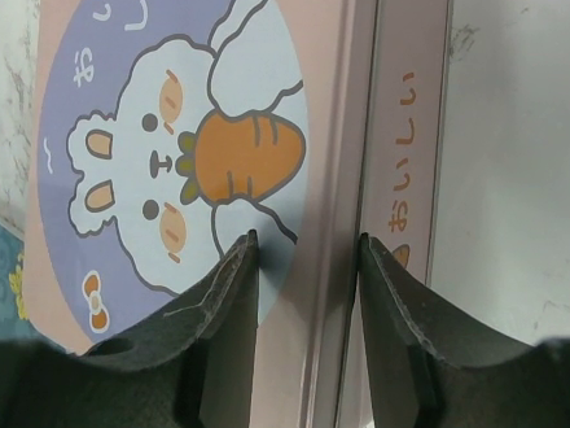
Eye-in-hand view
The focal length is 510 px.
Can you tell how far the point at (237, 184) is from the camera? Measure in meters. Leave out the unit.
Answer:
0.157
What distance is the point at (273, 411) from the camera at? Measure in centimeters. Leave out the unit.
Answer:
15.2
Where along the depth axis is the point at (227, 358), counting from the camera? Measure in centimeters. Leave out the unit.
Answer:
6.8
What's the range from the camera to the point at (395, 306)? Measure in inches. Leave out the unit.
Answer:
3.7
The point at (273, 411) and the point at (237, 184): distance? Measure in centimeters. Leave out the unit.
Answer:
6.8
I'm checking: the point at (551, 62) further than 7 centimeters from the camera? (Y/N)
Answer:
Y
